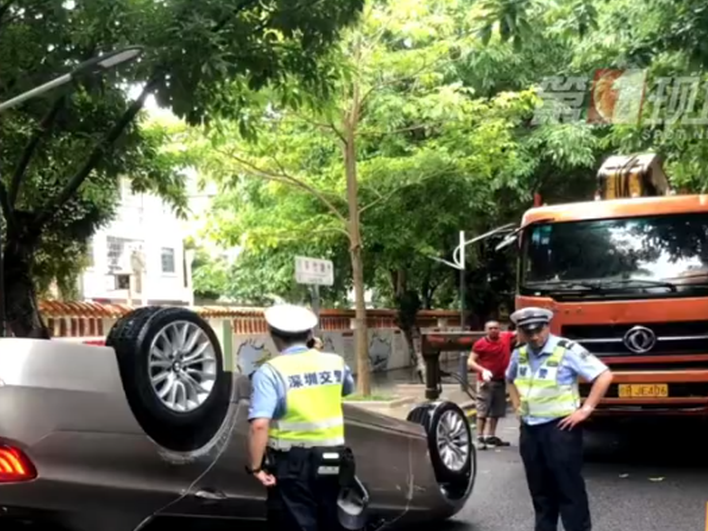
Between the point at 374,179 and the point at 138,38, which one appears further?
the point at 374,179

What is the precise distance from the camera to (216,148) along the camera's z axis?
14127mm

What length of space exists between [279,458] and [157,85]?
449cm

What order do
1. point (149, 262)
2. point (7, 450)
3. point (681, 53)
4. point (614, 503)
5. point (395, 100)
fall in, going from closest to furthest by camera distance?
1. point (7, 450)
2. point (614, 503)
3. point (681, 53)
4. point (395, 100)
5. point (149, 262)

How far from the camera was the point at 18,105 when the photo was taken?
8685 mm

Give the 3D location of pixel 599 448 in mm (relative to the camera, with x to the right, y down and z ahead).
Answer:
(2650, 1973, 10008)

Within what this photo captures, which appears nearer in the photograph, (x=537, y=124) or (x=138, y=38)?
(x=138, y=38)

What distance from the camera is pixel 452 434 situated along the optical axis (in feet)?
21.4

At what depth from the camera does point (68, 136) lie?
9384 mm

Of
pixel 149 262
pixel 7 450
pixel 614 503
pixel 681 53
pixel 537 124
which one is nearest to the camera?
pixel 7 450

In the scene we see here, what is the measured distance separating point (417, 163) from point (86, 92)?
815 centimetres

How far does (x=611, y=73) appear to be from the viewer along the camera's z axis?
14.5m

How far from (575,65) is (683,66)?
7.33 m

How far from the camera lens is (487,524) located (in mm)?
6544

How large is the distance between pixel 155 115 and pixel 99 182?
3730mm

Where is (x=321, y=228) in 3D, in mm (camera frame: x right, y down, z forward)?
(-587, -674, 16936)

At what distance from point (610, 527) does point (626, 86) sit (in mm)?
8895

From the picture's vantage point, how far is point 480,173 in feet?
53.3

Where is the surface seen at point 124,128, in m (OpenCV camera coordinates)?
(-2.17, -1.30, 8.88)

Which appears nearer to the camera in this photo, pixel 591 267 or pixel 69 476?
pixel 69 476

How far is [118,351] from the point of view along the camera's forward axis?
12.9 ft

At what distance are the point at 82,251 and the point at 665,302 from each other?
12.9m

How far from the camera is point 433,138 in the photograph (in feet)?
54.6
